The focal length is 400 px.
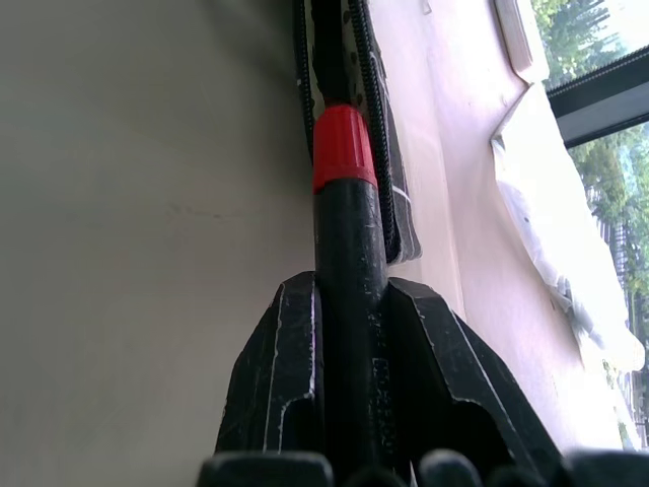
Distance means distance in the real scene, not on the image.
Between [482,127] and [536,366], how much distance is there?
21.6 centimetres

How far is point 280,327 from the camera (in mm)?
69

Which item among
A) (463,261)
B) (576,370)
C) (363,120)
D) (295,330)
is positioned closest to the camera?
(295,330)

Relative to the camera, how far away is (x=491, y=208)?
33.9 cm

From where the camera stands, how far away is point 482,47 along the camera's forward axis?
43.9cm

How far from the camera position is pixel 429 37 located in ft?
1.10

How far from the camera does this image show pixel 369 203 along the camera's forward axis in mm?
97

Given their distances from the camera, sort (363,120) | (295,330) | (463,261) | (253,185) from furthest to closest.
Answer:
(463,261), (253,185), (363,120), (295,330)

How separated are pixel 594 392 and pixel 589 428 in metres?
0.06

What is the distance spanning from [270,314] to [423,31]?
332 mm

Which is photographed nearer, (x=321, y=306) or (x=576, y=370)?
(x=321, y=306)

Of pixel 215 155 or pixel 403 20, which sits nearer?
pixel 215 155

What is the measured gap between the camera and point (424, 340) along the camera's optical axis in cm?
6.6

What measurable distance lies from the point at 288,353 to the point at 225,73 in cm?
14.3

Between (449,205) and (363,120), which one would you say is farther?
(449,205)

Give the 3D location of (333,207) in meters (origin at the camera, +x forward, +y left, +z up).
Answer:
(0.094, -0.003, 0.008)

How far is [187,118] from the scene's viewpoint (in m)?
0.15

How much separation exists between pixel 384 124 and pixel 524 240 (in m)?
0.30

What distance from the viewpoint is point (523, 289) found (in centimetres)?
34.9

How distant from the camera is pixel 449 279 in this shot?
0.26m

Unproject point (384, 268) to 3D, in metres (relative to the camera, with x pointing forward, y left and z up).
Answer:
(0.090, -0.015, -0.006)

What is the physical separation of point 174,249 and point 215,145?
4.7 cm

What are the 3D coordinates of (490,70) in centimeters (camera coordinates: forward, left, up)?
(44.0, -18.9, 19.1)
